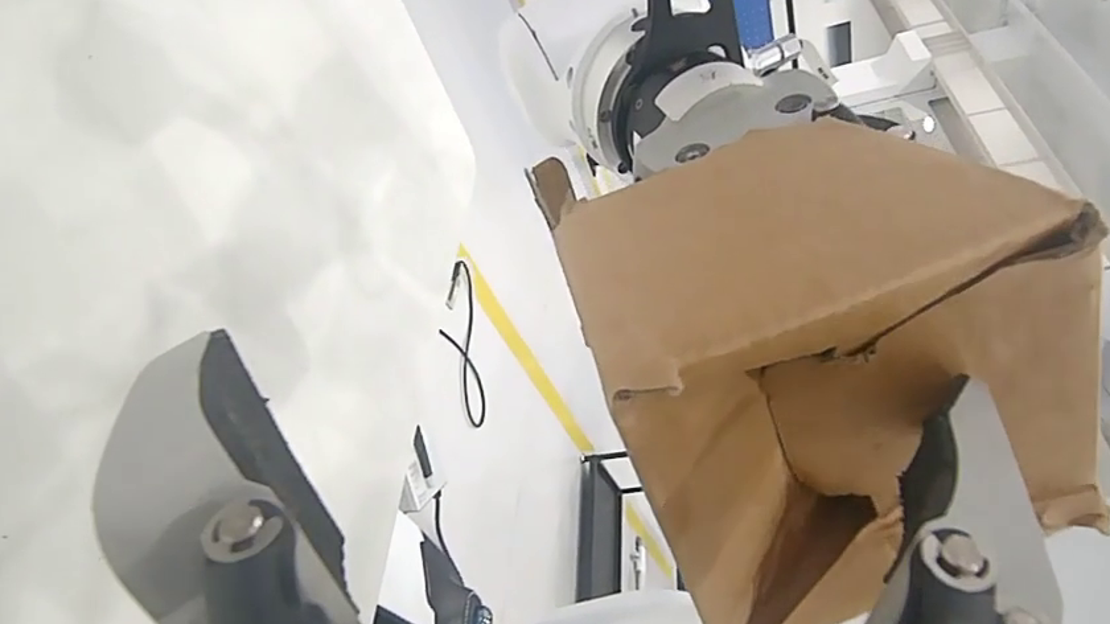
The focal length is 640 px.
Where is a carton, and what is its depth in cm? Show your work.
Location: (833, 271)
Edge pixels: (617, 426), (1103, 261)
Size in the image = √((1103 − 617)² + (426 − 261)²) = 513 px
Physical size ≈ 8.0 cm
Distance from the camera = focal length × physical size / size in the image = 640 × 8.0 / 513 = 10.0 cm
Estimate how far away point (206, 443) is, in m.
0.083
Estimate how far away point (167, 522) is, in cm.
7.8
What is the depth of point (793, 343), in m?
0.103
